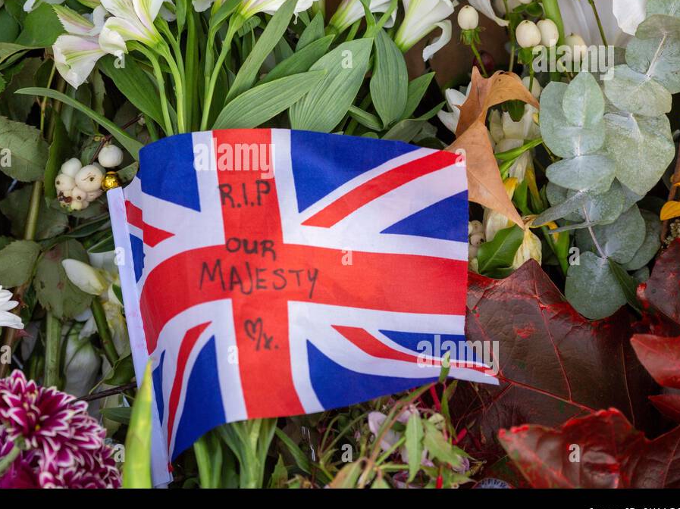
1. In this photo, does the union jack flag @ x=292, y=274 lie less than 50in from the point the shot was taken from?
yes
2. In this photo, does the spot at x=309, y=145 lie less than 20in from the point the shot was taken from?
no
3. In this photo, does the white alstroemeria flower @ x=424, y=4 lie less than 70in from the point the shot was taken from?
yes
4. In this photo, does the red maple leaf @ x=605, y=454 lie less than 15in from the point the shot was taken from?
no
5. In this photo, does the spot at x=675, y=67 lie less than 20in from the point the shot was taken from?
no
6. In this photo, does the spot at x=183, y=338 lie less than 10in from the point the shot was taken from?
no
